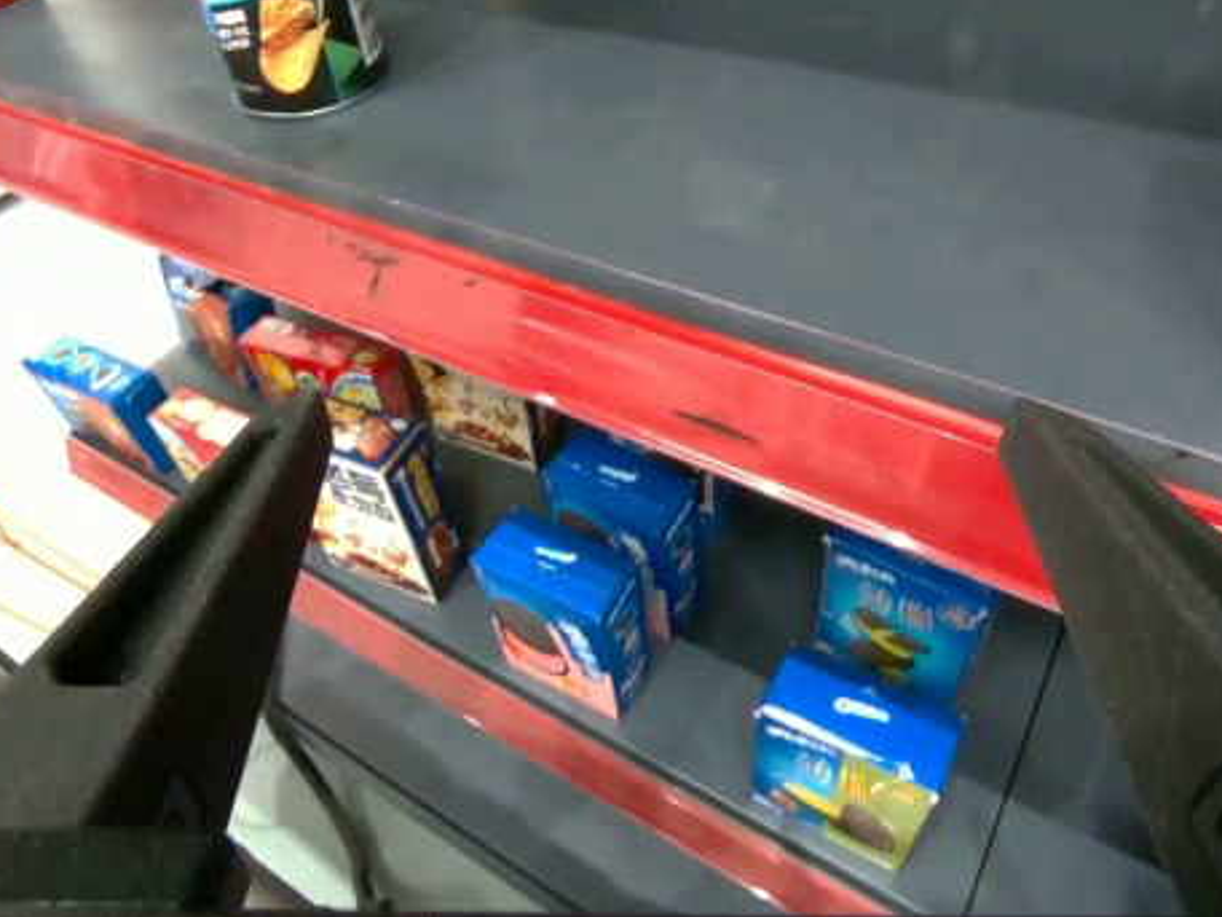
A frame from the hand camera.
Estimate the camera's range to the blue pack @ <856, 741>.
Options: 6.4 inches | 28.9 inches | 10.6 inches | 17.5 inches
17.5 inches
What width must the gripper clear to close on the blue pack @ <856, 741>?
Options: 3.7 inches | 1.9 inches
3.7 inches
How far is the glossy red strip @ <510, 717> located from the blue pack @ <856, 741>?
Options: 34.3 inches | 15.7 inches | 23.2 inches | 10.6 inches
10.6 inches
